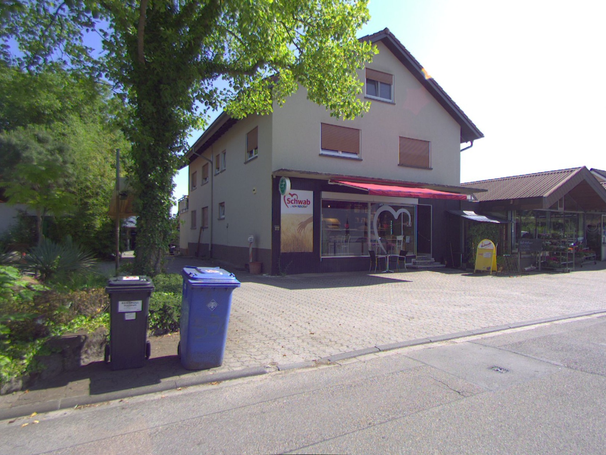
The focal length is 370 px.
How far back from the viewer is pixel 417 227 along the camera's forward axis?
17940 millimetres

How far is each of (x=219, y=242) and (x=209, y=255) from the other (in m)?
1.02

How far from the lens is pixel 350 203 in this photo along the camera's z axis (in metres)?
21.7

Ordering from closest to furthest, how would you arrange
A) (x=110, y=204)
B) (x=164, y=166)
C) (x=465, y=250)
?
(x=164, y=166) → (x=110, y=204) → (x=465, y=250)

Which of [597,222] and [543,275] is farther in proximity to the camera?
[597,222]

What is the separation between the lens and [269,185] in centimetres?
1372

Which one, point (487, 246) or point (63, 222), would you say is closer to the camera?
point (487, 246)

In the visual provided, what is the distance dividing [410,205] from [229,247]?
29.4 feet

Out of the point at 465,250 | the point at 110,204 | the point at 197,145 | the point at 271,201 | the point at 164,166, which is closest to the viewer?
the point at 164,166

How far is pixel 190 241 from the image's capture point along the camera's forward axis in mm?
26916

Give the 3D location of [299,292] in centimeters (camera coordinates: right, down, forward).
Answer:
(-10, 157, 934)

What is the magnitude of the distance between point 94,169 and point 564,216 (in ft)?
82.4

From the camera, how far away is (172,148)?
7.48 meters

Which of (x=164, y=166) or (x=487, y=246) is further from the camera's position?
(x=487, y=246)

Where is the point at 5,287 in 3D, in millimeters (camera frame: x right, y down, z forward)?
(-3529, 685, 4468)

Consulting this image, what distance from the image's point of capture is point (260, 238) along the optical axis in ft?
47.3

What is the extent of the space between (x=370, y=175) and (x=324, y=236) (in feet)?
9.58

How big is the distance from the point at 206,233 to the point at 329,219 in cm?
755

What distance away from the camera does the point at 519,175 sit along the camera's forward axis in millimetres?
19804

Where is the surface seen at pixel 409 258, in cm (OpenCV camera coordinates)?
(479, 135, 1674)

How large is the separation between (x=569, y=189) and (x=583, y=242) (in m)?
4.98

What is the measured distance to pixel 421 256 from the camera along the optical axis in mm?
17393

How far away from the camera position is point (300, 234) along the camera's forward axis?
14.2 metres
